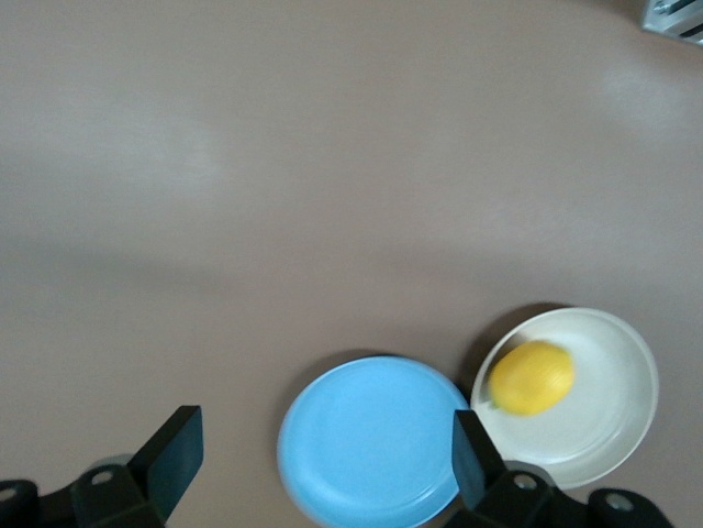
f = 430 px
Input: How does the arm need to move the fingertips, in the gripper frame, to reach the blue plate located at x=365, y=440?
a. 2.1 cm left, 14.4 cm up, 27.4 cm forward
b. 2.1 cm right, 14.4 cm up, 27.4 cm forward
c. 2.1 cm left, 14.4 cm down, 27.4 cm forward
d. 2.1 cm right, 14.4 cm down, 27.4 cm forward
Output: d. 2.1 cm right, 14.4 cm down, 27.4 cm forward
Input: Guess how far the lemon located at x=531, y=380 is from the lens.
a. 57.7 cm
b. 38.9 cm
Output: b. 38.9 cm
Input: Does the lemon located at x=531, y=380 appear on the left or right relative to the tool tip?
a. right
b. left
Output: a. right
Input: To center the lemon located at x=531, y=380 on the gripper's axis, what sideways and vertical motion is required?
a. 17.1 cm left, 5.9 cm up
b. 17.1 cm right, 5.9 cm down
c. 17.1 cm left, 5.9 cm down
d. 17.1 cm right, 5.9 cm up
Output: b. 17.1 cm right, 5.9 cm down
